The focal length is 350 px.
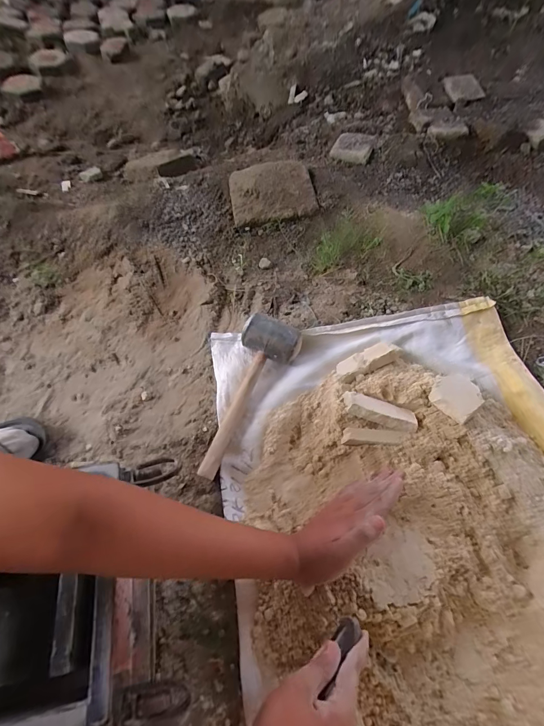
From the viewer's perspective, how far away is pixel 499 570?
43.6cm

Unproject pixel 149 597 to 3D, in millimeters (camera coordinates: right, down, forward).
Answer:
(-158, 302, 447)

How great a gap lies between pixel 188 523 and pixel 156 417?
0.958 ft

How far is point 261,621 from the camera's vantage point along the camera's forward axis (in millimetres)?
434

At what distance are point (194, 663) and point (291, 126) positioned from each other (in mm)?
1565

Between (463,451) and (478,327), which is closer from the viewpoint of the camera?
(463,451)

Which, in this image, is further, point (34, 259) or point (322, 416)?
point (34, 259)

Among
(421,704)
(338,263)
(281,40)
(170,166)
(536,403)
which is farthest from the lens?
(281,40)

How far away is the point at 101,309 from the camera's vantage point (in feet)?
2.410

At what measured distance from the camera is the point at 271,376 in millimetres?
627

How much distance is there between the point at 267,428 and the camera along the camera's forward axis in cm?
54.7

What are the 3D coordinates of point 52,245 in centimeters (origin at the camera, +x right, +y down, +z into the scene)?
(-52.9, -28.2, 83.3)

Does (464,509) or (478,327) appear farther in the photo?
(478,327)

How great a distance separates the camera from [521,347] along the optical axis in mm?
647

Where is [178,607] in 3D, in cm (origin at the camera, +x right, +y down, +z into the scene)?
(-12.2, 31.8, 45.0)

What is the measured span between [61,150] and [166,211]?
0.966 meters

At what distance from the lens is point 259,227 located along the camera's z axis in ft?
2.663

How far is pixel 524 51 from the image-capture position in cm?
133.2

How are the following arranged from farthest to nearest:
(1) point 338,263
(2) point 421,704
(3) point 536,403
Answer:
(1) point 338,263 → (3) point 536,403 → (2) point 421,704

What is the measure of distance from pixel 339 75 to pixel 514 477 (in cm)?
151.6

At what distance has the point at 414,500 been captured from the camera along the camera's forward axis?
46.2 centimetres

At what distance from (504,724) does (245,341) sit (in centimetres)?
56.8

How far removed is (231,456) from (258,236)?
52.0cm
